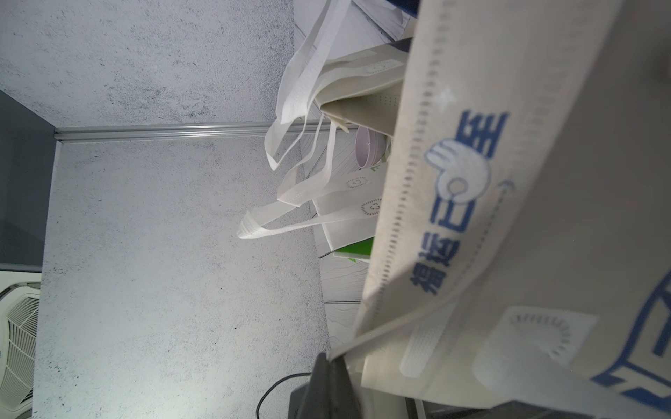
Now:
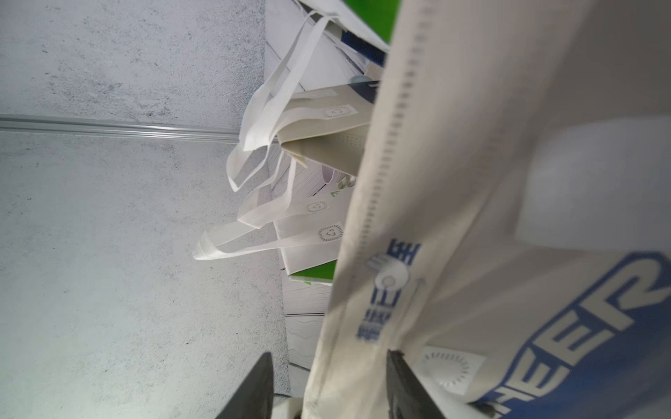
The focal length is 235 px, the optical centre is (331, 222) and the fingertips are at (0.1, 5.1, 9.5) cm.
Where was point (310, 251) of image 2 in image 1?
[353, 226]
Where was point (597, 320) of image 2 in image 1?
out of view
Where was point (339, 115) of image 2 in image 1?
[381, 70]
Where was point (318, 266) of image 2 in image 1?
[362, 241]
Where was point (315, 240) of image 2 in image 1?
[358, 214]
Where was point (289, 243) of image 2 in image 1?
[331, 218]
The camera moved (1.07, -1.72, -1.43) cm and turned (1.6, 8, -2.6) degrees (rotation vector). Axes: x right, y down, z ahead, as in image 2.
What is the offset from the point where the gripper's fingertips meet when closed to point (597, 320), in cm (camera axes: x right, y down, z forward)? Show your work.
Same point in image 1: out of view, so can't triangulate
Depth by eye ≈ 8.2 cm
Right of the camera ≈ 9.4 cm
Down from the camera ≈ 3.2 cm
From the fingertips = (right, down, depth) − fingertips = (9.4, 3.2, 8.2) − (0.1, 5.1, 9.5) = (9.3, -1.9, -1.3) cm
Is that point where the fingertips would close? no
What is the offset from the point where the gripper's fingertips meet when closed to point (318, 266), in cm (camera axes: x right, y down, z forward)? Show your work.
Same point in image 1: (362, 241)
Lens distortion: small, but non-square pixels can throw off triangulation
Depth by eye ≈ 23.4 cm
Right of the camera ≈ -1.2 cm
Down from the camera ≈ 4.1 cm
From the fingertips = (right, down, depth) − fingertips = (-1.2, 4.1, 23.4) − (0.1, 5.1, 9.5) = (-1.3, -1.0, 13.9) cm
Is that point where the fingertips would close? no
